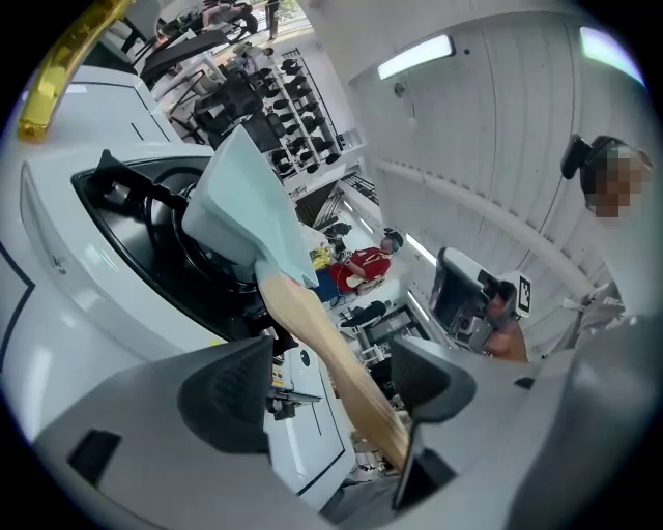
| farther target (the point at 371,124, the point at 462,307) | the point at 371,124 |
| sensor-to-point at 312,152 distance | 2.40 m |
| nearer item, the point at 399,137 vs the point at 350,125 | the point at 399,137 |
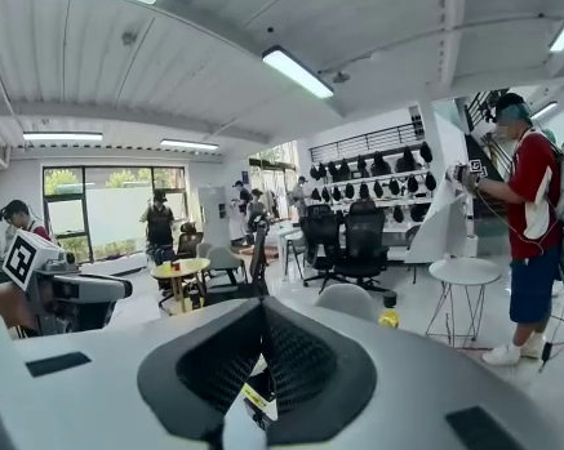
| farther target (the point at 414,160, the point at 269,146) | the point at 269,146 |
| sensor-to-wall rack at 377,163 distance | 2.82 m |
| nearer item, the point at 223,115 vs the point at 190,168 | the point at 223,115 |
